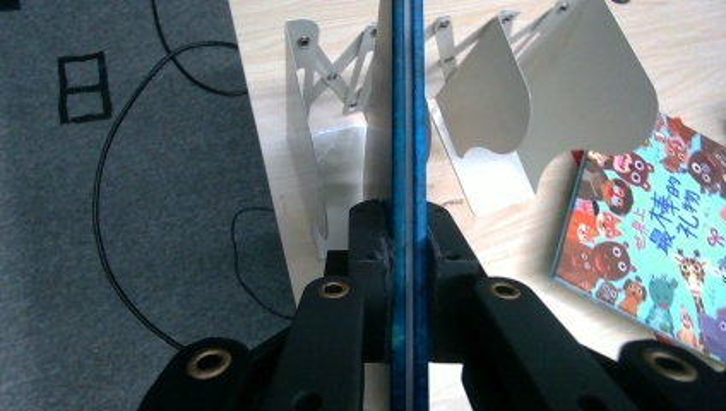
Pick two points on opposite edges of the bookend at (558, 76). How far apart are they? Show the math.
Physical size ≈ 19.2 cm
Edge pixels: (437, 128), (629, 46)
Size in pixels = sqrt((629 - 437)^2 + (128 - 46)^2) = 209 px
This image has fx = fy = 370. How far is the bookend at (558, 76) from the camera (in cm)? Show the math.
Distance from the camera = focal length * physical size / size in pixels = 370 * 19.2 / 209 = 34.0 cm
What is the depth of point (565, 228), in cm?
39.9
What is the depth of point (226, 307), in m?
0.930
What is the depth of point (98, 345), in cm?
86.1
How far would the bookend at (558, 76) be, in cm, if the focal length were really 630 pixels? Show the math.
Distance from the camera = focal length * physical size / size in pixels = 630 * 19.2 / 209 = 57.9 cm
